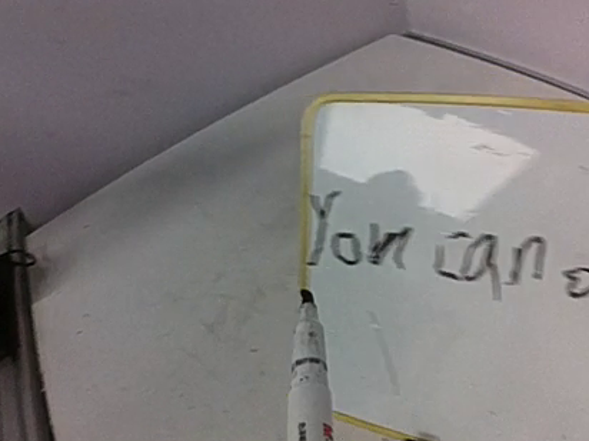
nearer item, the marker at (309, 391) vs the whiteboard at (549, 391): The marker
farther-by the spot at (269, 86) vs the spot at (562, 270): 597 millimeters
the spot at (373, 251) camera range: 277 millimeters
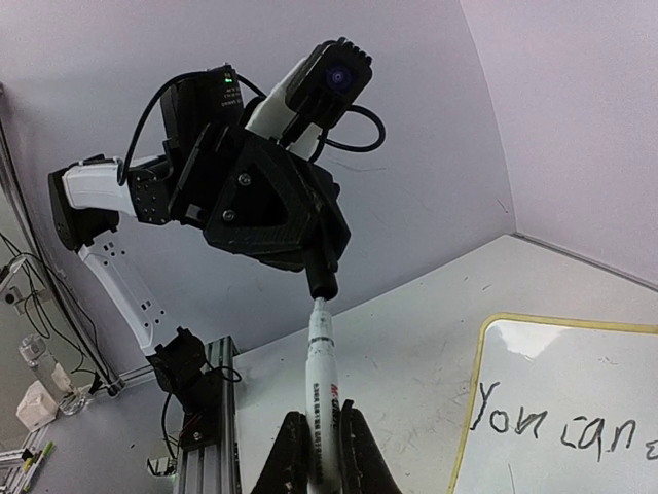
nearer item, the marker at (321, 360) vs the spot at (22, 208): The marker at (321, 360)
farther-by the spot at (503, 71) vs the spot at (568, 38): 211 millimeters
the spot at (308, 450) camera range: 75 millimeters
